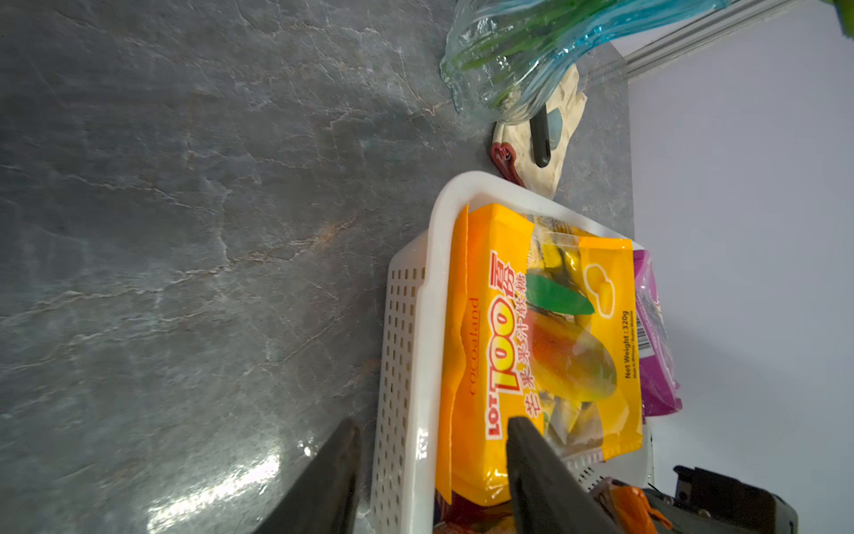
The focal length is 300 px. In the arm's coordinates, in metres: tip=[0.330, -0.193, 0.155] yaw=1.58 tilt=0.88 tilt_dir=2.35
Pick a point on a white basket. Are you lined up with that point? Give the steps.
White basket: pixel (429, 324)
Where the gripper would land, going straight down: (293, 360)
Error right in the image ≈ 0.026 m
Error up in the image ≈ 0.028 m
Image right, in the arm's axes = (cos(yaw), sin(yaw)) = (cos(1.58), sin(1.58)) = (-0.009, 1.000)
Image up, in the arm's axes = (-sin(yaw), cos(yaw)) = (-1.000, -0.009)
Move = error right · image right + error up · image up = 0.026 · (-0.009, 1.000) + 0.028 · (-1.000, -0.009) = (-0.028, 0.026) m
New position = tip + move = (0.330, -0.193) + (-0.028, 0.026) = (0.302, -0.167) m
Distance to move = √((-0.028)² + 0.026²) = 0.038 m
Lined up (within 0.02 m)? 0.038 ≥ 0.02, so no
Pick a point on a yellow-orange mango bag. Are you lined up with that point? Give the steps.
Yellow-orange mango bag: pixel (532, 346)
Where the gripper would land, going straight down: (293, 360)
Error right in the image ≈ 0.078 m
Error up in the image ≈ 0.015 m
Image right, in the arm's axes = (cos(yaw), sin(yaw)) = (cos(1.58), sin(1.58)) = (-0.009, 1.000)
Image up, in the arm's axes = (-sin(yaw), cos(yaw)) = (-1.000, -0.009)
Move = error right · image right + error up · image up = 0.078 · (-0.009, 1.000) + 0.015 · (-1.000, -0.009) = (-0.016, 0.078) m
New position = tip + move = (0.330, -0.193) + (-0.016, 0.078) = (0.314, -0.115) m
Distance to move = √((-0.016)² + 0.078²) = 0.080 m
Lined up (within 0.02 m)? 0.080 ≥ 0.02, so no
